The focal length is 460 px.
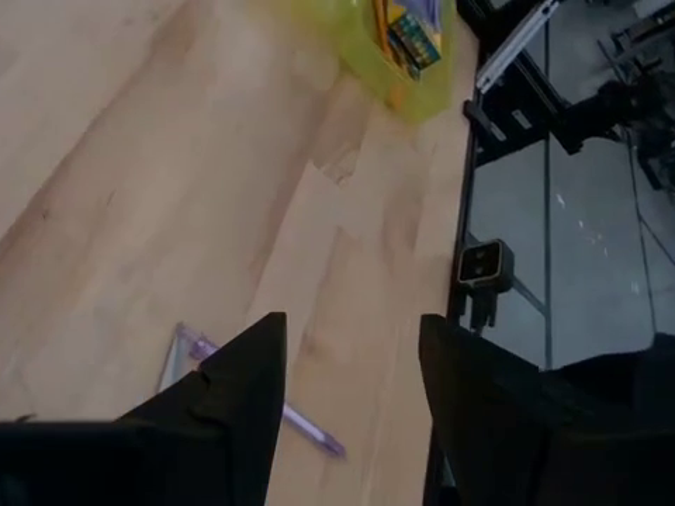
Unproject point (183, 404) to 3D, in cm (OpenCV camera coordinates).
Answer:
(-2.1, 2.1, 6.2)

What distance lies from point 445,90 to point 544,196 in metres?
2.905

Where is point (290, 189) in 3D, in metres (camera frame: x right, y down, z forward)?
(-0.038, -0.050, 0.358)

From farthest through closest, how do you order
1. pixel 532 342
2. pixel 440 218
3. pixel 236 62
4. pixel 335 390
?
pixel 532 342
pixel 440 218
pixel 236 62
pixel 335 390

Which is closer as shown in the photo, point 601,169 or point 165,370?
point 165,370

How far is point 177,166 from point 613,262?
411.2 cm

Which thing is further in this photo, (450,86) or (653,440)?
(450,86)

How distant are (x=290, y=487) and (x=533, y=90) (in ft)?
2.409

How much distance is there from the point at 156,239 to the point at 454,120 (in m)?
0.433

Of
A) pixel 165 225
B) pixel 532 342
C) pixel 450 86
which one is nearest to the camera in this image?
pixel 165 225

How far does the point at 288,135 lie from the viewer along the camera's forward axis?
14.71 inches

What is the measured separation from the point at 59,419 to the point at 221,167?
7.25 inches

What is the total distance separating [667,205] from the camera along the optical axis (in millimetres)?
5259

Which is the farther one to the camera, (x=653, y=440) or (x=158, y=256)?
(x=158, y=256)

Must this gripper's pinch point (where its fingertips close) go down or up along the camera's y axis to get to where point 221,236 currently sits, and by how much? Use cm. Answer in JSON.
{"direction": "up", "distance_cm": 3.1}

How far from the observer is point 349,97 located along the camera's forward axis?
445mm

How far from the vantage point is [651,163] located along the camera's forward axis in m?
5.061

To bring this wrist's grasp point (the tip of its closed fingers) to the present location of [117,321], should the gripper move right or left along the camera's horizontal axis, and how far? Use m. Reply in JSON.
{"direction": "left", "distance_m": 0.126}

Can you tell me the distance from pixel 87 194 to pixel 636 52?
19.751 ft

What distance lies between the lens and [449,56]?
1.986 feet

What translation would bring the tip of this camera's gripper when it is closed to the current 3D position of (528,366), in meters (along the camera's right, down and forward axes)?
(0.027, -0.001, -0.031)

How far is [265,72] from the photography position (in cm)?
37.5

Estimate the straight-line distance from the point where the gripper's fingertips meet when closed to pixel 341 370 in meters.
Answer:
0.241

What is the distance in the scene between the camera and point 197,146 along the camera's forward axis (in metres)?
0.310

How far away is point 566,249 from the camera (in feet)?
10.277

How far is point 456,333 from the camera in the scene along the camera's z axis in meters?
0.092

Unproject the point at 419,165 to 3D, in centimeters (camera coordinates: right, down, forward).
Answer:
(8.8, -9.5, 49.6)
